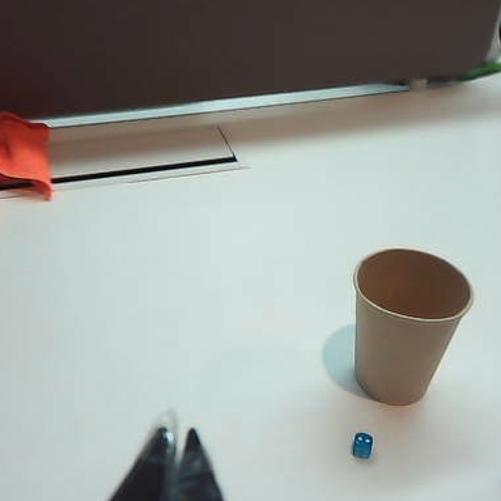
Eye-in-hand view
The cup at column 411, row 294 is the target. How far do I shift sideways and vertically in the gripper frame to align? The in-plane displacement from the gripper axis to the cup at column 411, row 294 amounts to 13.7 centimeters to the right and 18.3 centimeters down.
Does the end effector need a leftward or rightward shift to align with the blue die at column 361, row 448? The blue die at column 361, row 448? right.
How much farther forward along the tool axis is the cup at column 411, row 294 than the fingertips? 28.9 centimeters in the pointing direction.
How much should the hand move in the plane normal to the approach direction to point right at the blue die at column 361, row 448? Go 9.1 centimeters to the right and 24.0 centimeters down.
